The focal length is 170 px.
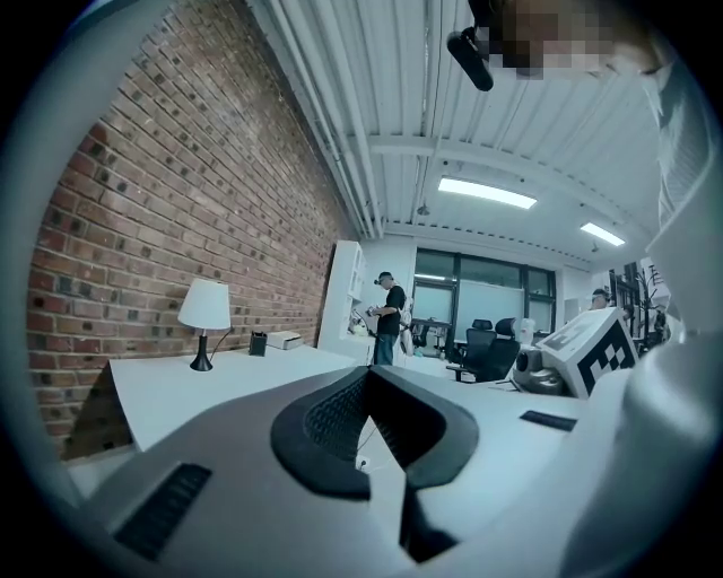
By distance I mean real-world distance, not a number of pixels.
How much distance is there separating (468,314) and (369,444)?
283.9cm

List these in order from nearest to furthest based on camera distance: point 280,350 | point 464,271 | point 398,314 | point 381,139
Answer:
point 280,350 < point 381,139 < point 398,314 < point 464,271

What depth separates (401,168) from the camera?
1.87 meters

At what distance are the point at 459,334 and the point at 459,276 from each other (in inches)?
45.44

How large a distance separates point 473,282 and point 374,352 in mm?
2435

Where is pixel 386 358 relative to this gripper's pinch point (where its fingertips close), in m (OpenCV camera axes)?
(0.314, 0.939, 2.079)

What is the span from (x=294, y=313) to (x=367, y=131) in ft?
6.45

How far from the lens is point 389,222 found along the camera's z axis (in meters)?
3.19

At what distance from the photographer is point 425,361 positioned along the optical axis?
2.86 metres

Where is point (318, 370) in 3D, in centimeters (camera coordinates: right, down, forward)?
(-24.2, 46.1, 84.3)

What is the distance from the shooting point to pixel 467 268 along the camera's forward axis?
316.3cm

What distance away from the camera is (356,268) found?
207.5cm

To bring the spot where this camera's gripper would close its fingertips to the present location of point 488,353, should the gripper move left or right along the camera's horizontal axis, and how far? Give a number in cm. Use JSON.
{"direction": "right", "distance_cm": 127.8}

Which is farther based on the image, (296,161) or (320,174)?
(320,174)

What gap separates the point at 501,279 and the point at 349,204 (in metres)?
3.33

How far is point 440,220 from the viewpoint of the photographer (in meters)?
2.80

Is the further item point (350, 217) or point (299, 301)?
point (350, 217)

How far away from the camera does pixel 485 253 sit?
3024 mm

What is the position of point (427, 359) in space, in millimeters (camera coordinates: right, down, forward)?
(1183, 1367, 2875)

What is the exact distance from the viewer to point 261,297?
3.337ft

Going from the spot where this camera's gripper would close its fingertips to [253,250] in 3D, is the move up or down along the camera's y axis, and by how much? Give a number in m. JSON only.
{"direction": "up", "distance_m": 0.262}

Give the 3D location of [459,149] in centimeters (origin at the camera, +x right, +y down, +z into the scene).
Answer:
(92.9, -131.5, 125.9)

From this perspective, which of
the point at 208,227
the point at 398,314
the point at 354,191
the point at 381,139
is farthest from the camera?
the point at 398,314

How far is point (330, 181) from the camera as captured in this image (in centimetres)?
168.7

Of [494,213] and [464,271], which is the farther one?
[464,271]

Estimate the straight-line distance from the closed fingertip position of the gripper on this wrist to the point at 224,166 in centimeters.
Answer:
102.7

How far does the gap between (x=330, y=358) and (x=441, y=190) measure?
1.95 metres
